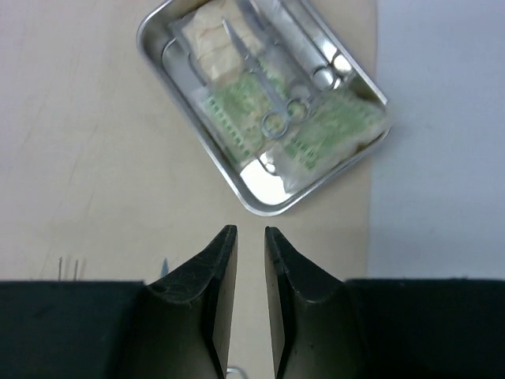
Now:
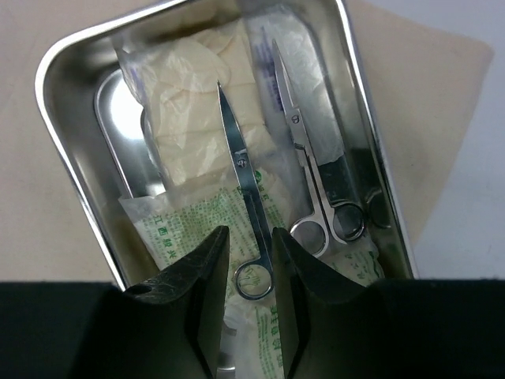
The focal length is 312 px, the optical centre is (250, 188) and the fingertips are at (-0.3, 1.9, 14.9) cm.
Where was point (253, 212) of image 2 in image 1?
[261, 84]
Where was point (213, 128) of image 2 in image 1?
[226, 43]
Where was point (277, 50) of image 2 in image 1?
out of view
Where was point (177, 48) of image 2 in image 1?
[198, 11]
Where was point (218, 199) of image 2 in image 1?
[240, 81]
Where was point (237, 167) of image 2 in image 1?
[245, 61]
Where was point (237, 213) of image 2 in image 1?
[253, 86]
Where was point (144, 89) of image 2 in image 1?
[186, 36]
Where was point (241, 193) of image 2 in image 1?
[252, 75]
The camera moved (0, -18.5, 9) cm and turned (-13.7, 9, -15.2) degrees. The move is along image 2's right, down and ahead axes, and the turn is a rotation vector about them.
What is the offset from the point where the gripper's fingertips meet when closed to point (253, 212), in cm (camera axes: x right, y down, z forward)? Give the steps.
Match in image 1: (261, 84)
Lens distortion: small
Corrected for the turn = (261, 84) rotated by (13.7, -9, 15.2) degrees = (251, -6)
Disparity in y = -6 − 212 = -218 px
Pixels from centre = -6 − 188 = -194 px
Depth = (focal length × move down − pixels from centre × move ahead) / disparity = (312 × (-18.5) − (-194) × 9) / (-218) = (-5772 − (-1746)) / (-218) = -4026 / (-218) = 18.5 cm
Right of the camera = (x − centre x) × depth / focal length = (253 − 250) × 18.5 / 312 = 0.2 cm
Down from the camera = (y − centre y) × depth / focal length = (212 − 188) × 18.5 / 312 = 1.4 cm
Offset = (right, down, depth) − fingertips = (0.2, 1.4, 18.5) − (-0.3, 1.9, 14.9) = (0.5, -0.5, 3.6) cm
Would closing now pinch that exact spot? no
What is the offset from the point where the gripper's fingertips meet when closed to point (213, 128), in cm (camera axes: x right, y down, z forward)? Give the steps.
Match in image 1: (226, 43)
Lens distortion: small
Corrected for the turn = (226, 43) rotated by (13.7, -9, 15.2) degrees = (226, -73)
Disparity in y = -73 − 128 = -201 px
Pixels from centre = -73 − 188 = -261 px
Depth = (focal length × move down − pixels from centre × move ahead) / disparity = (312 × (-18.5) − (-261) × 9) / (-201) = (-5772 − (-2349)) / (-201) = -3423 / (-201) = 17.0 cm
Right of the camera = (x − centre x) × depth / focal length = (213 − 250) × 17.0 / 312 = -2.0 cm
Down from the camera = (y − centre y) × depth / focal length = (128 − 188) × 17.0 / 312 = -3.3 cm
Offset = (right, down, depth) − fingertips = (-2.0, -3.3, 17.0) − (-0.3, 1.9, 14.9) = (-1.7, -5.2, 2.1) cm
Would closing now pinch that exact spot? no
